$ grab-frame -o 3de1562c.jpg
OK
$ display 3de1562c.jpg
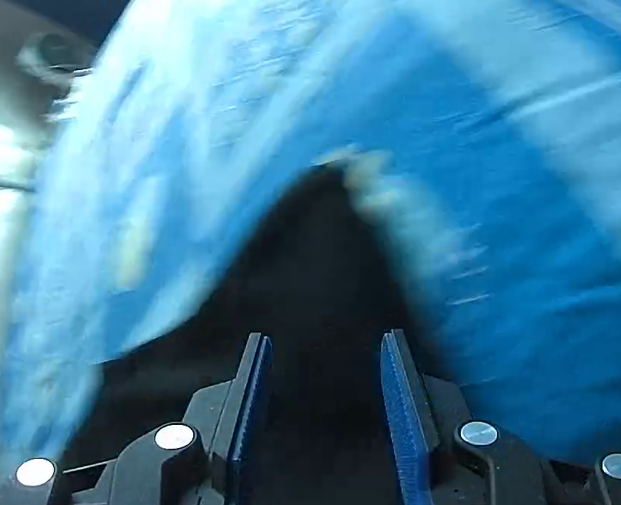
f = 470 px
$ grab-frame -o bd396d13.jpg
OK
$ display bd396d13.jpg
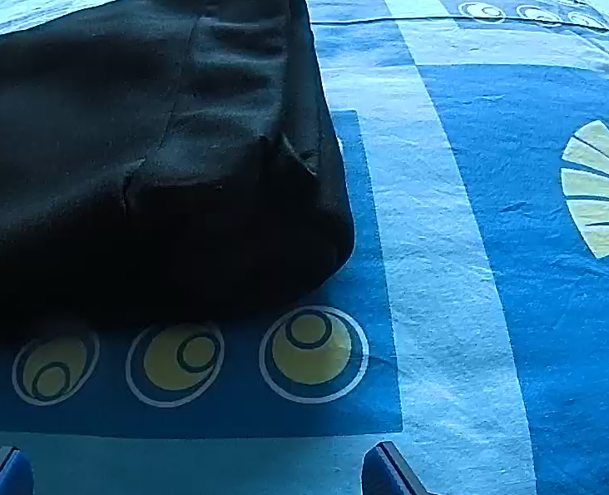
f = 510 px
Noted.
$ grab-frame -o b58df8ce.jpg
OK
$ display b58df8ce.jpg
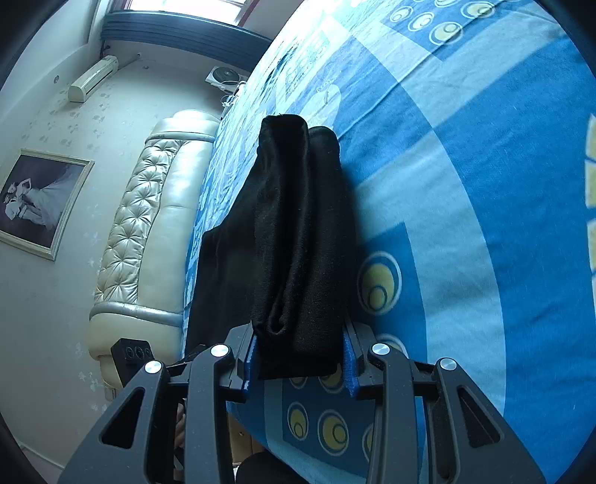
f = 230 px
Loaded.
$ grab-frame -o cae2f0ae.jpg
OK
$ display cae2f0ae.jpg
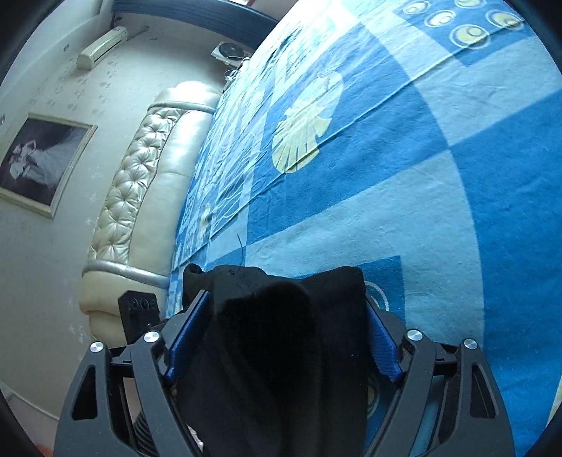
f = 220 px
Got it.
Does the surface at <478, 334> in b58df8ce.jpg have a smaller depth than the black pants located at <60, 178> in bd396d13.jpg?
Yep
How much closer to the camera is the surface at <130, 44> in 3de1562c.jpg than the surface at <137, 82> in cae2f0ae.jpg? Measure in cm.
43.6 cm
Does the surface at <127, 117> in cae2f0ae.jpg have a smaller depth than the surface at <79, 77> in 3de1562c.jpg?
Yep
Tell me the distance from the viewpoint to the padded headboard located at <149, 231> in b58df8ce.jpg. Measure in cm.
108.8 cm
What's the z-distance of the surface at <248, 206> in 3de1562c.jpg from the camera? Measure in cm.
29.0 cm
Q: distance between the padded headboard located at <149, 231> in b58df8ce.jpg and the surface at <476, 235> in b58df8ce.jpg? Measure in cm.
137.9 cm
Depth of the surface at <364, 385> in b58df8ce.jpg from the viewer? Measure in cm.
6.5 cm
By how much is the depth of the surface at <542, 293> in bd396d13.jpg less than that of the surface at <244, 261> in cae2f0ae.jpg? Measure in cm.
9.1 cm
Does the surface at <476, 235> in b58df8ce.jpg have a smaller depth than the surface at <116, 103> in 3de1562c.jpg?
Yep
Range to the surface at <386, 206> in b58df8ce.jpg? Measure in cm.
13.3 cm
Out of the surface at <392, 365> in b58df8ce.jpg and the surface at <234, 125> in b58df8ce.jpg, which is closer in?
The surface at <392, 365> in b58df8ce.jpg
